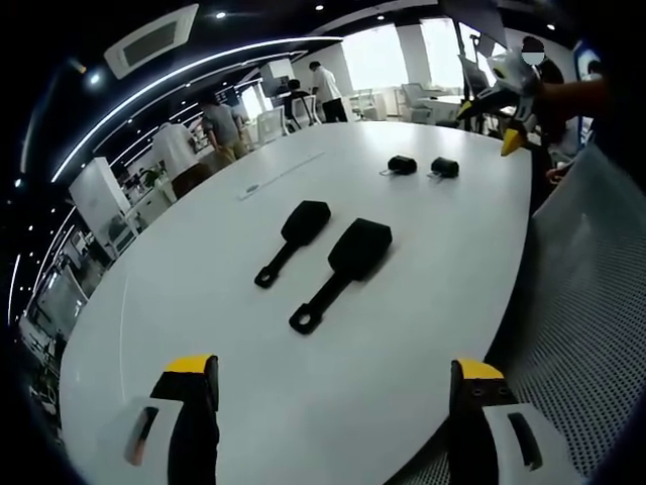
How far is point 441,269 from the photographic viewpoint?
24.1 cm

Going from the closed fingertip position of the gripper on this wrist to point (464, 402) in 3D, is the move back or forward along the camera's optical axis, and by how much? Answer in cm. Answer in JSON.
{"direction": "back", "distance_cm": 5.8}

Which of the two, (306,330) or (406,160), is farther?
(406,160)

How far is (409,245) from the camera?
0.925 ft

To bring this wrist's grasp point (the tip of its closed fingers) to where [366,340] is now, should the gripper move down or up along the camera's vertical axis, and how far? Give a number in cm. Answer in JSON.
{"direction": "down", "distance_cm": 2.6}

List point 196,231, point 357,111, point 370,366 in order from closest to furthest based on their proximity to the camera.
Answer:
point 370,366
point 196,231
point 357,111

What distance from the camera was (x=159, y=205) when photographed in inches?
89.68

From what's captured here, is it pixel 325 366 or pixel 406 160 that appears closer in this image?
pixel 325 366

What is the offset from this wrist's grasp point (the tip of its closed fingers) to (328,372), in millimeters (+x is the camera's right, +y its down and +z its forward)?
(-8, 55, 75)

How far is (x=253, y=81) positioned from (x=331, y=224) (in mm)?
4954

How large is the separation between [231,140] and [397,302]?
3.11 meters

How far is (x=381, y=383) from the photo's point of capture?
172 mm

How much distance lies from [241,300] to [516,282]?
372mm

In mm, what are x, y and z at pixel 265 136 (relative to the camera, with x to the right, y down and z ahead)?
(-826, -1488, 2254)

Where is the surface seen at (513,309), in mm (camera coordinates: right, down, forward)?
(206, 60, 175)

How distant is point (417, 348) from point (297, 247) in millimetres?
215

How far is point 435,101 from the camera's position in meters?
1.96

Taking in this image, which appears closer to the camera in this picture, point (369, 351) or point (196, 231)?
point (369, 351)

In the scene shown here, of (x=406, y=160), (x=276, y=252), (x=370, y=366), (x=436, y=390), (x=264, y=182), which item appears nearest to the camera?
(x=436, y=390)

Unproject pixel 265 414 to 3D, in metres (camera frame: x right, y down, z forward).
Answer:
(-0.068, 0.160, 0.167)

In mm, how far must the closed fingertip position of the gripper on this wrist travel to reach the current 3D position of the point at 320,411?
100

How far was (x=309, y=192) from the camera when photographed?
0.45 m

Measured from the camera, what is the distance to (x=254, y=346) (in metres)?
0.23

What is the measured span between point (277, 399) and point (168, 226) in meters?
0.73

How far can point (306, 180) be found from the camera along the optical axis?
0.50 metres

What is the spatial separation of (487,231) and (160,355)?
549mm

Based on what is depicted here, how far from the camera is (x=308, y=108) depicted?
9.042 feet
